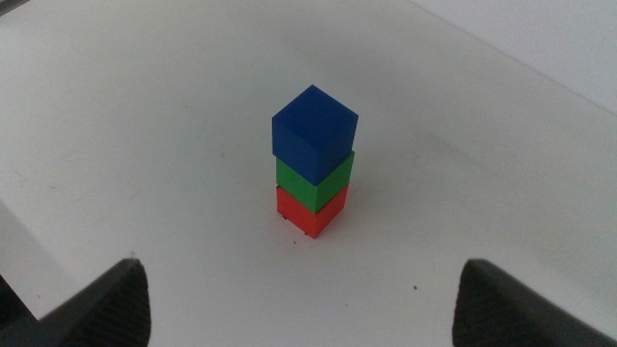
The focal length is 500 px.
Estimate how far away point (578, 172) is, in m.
0.546
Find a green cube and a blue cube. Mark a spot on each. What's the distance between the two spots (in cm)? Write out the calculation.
Green cube: at (313, 196), depth ≈ 43.5 cm
Blue cube: at (315, 121), depth ≈ 39.3 cm
Offset in the image plane ≈ 6.1 cm
Depth offset = 43.5 − 39.3 = 4.2 cm
Total distance = √(offset in the image plane² + depth offset²) = √(6.1² + 4.2²) = 7.4 cm
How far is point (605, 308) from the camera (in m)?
0.468
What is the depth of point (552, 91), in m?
0.605
